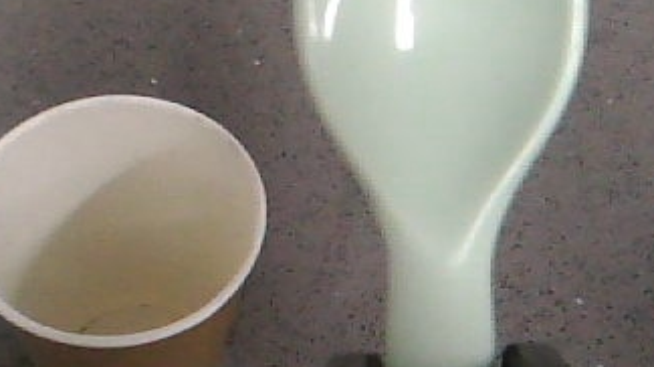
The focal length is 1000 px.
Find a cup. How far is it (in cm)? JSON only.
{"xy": [110, 218], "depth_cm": 36.4}
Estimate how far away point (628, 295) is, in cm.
47.5
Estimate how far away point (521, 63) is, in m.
0.13
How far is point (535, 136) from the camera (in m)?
0.13
